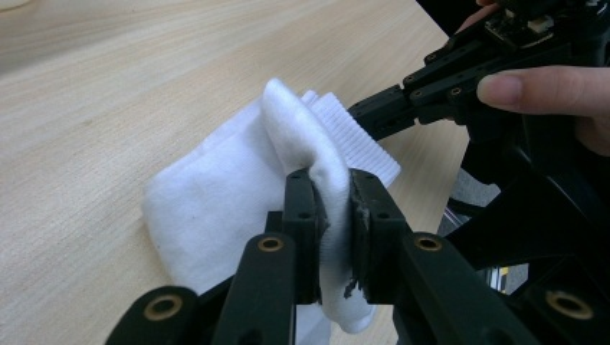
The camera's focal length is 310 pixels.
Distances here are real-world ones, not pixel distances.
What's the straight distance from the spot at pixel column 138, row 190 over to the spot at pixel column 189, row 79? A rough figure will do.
~72 mm
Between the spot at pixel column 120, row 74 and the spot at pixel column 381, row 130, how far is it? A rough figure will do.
~149 mm
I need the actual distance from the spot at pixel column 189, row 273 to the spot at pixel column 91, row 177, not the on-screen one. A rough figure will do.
~63 mm
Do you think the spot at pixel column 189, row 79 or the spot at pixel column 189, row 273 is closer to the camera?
the spot at pixel column 189, row 273
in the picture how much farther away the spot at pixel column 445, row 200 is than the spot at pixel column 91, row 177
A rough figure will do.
~124 mm
